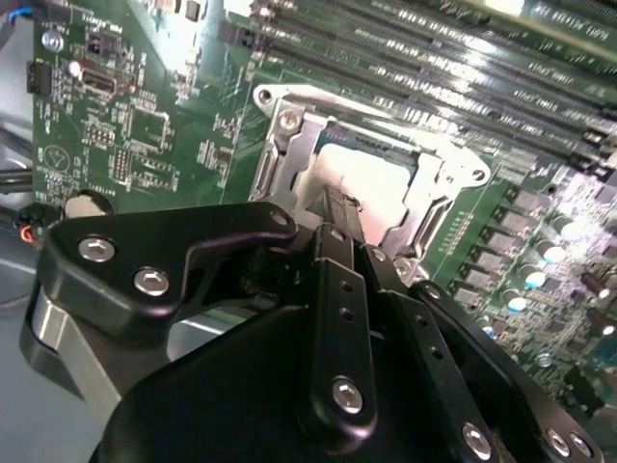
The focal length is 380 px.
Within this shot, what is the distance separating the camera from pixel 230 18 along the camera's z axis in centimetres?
14.3

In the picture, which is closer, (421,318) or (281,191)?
(421,318)

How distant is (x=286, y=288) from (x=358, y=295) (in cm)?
2.8

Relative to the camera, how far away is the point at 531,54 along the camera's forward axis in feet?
0.459

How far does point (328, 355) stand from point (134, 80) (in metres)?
0.145

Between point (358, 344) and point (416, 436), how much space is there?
0.019 meters

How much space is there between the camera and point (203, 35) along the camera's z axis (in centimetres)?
14.8

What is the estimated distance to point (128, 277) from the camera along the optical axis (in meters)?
0.069

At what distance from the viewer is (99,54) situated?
6.02 inches

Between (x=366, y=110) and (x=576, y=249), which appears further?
(x=576, y=249)

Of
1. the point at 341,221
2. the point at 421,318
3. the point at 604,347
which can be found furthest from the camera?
the point at 604,347

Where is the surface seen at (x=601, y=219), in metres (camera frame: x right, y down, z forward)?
(0.130, -0.004, 0.166)

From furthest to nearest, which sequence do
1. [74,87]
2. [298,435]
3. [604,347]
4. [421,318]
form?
[604,347] > [74,87] > [421,318] > [298,435]

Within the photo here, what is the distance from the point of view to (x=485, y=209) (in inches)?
6.66

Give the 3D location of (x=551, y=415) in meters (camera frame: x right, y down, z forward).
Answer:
(0.055, 0.042, 0.085)

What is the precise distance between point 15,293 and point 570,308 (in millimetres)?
273

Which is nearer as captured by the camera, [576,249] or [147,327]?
[147,327]

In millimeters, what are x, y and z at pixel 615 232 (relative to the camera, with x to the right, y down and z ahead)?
(138, 2, 169)

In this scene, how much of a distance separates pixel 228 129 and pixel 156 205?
0.174 feet

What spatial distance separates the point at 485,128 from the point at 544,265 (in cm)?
7.4

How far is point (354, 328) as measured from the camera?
8.0cm

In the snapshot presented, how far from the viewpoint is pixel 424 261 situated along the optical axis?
18.4 centimetres

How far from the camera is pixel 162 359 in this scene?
7.0 centimetres
